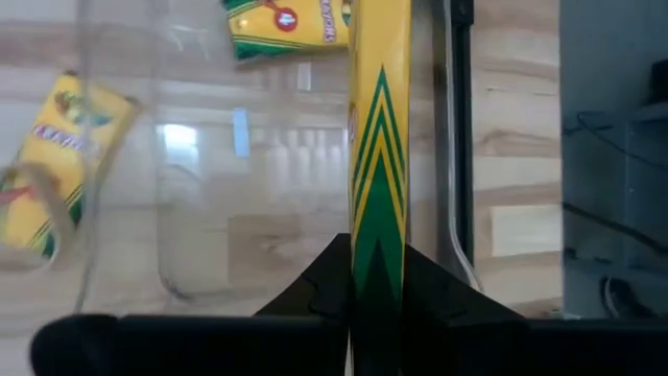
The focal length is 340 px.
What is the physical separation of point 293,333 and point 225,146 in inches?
8.28

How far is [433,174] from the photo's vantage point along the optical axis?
0.874 ft

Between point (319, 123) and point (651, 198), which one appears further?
point (651, 198)

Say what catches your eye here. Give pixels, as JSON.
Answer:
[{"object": "clear plastic tray", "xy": [124, 240]}]

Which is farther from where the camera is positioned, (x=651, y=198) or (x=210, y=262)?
(x=651, y=198)

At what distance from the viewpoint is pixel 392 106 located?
6.7 centimetres

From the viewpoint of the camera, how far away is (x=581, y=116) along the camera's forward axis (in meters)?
1.332

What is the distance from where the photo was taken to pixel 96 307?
20.4 cm

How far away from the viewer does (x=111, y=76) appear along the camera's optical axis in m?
0.208

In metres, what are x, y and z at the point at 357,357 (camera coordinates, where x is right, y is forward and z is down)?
(0.005, 0.072, 0.036)

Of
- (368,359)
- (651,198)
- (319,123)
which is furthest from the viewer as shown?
(651,198)

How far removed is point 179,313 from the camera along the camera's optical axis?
0.714 ft

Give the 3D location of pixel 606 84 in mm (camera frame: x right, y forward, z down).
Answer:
(1184, 1463, -463)

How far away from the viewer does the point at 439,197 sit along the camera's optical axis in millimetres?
265

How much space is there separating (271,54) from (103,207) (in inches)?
5.61

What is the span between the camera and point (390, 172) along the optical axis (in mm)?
69

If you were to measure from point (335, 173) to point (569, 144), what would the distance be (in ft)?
4.492

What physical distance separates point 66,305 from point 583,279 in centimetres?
161.8
